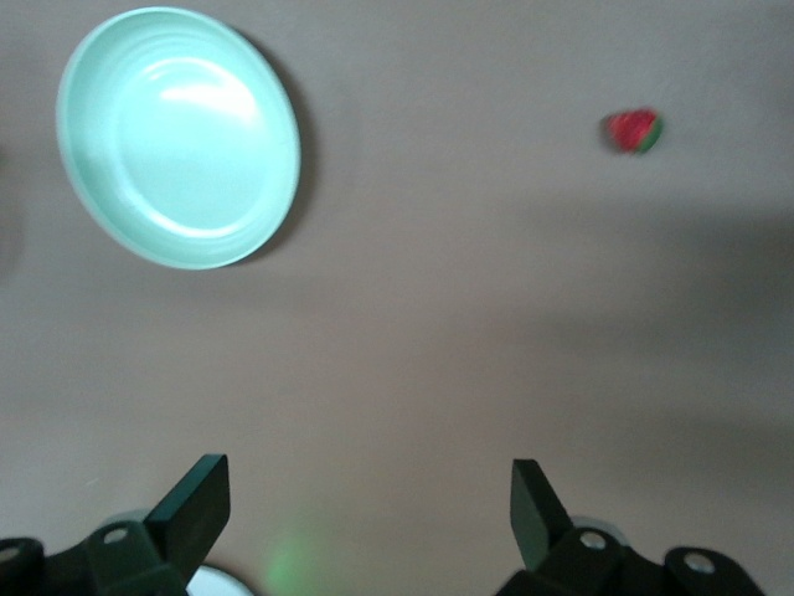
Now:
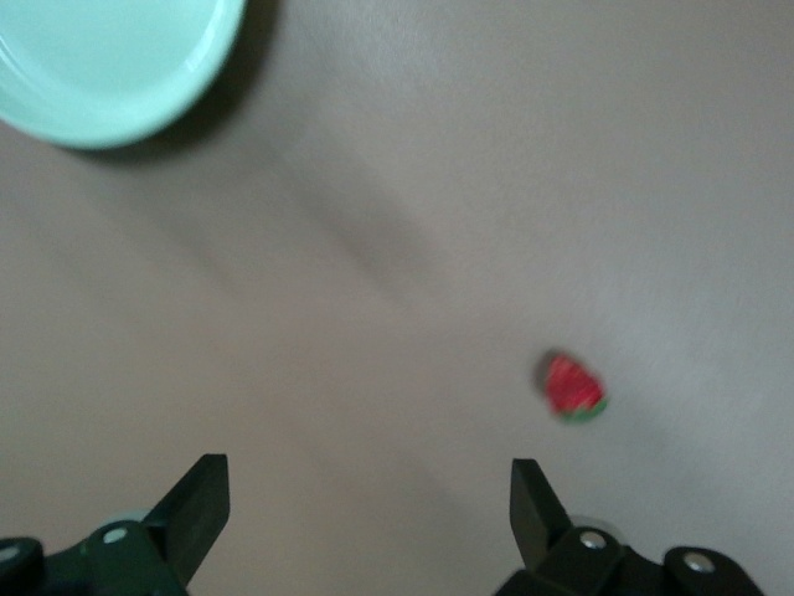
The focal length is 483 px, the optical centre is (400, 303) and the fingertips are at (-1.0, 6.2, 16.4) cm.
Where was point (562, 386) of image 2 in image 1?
[623, 133]
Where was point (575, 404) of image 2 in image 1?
[638, 137]
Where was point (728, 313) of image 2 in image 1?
out of view
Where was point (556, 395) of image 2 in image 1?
[626, 140]
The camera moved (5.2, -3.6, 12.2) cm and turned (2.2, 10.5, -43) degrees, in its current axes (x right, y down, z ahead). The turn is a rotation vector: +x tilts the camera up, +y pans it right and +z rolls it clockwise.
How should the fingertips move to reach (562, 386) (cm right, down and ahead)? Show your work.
Same point in image 1: (623, 133)
Lens distortion: small
Without the rotation = (623, 133) rotated by (-2.2, -10.5, 43) degrees = (573, 315)
Disparity in y = 315 - 386 = -71 px
Pixels from centre = 315 - 303 = 12 px
Depth = (focal length * move down - pixels from centre * move ahead) / disparity = (483 * (-3.6) - 12 * 12.2) / (-71) = (-1738.8 - 146.4) / (-71) = -1885.2 / (-71) = 26.6 cm
Right of the camera = (x - centre x) * depth / focal length = (562 - 400) * 26.6 / 483 = 8.9 cm
Down from the camera = (y - centre y) * depth / focal length = (386 - 303) * 26.6 / 483 = 4.6 cm
Offset = (right, down, depth) - fingertips = (8.9, 4.6, 26.6) - (-1.0, 6.2, 16.4) = (9.9, -1.6, 10.2) cm
Between the fingers? no
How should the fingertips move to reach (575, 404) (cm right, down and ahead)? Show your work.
Same point in image 1: (638, 137)
Lens distortion: small
Without the rotation = (638, 137) rotated by (-2.2, -10.5, 43) degrees = (579, 327)
Disparity in y = 327 - 404 = -77 px
Pixels from centre = 327 - 303 = 24 px
Depth = (focal length * move down - pixels from centre * move ahead) / disparity = (483 * (-3.6) - 24 * 12.2) / (-77) = (-1738.8 - 292.8) / (-77) = -2031.6 / (-77) = 26.4 cm
Right of the camera = (x - centre x) * depth / focal length = (575 - 400) * 26.4 / 483 = 9.6 cm
Down from the camera = (y - centre y) * depth / focal length = (404 - 303) * 26.4 / 483 = 5.5 cm
Offset = (right, down, depth) - fingertips = (9.6, 5.5, 26.4) - (-1.0, 6.2, 16.4) = (10.6, -0.7, 10.0) cm
Between the fingers? no
